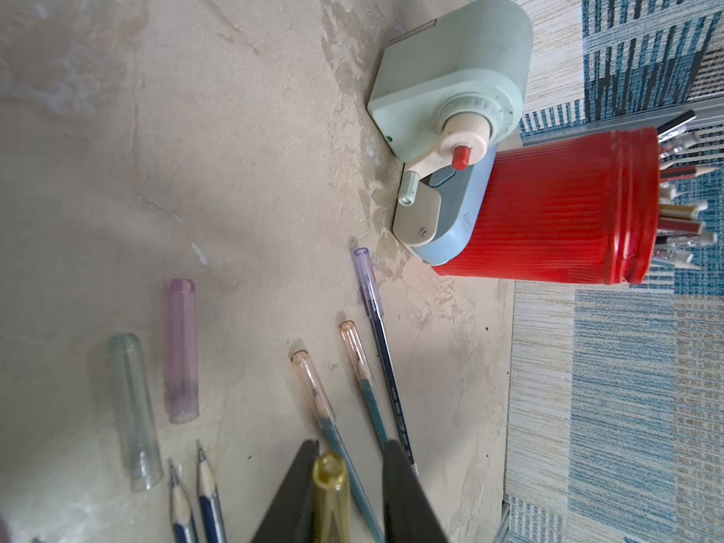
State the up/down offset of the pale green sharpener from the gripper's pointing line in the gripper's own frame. 4.1 inches up
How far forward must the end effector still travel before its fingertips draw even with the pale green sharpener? 5.4 inches
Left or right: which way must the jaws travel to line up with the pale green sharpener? right
